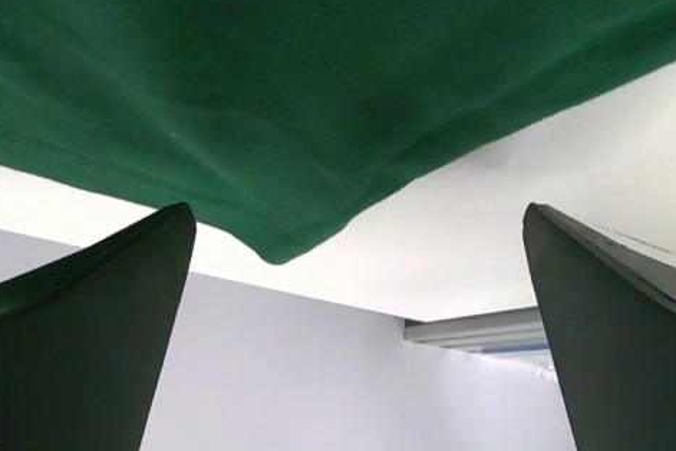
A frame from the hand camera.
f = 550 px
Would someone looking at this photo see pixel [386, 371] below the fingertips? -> yes
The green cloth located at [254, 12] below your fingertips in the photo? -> no
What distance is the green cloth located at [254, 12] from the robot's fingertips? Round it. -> roughly 7 cm
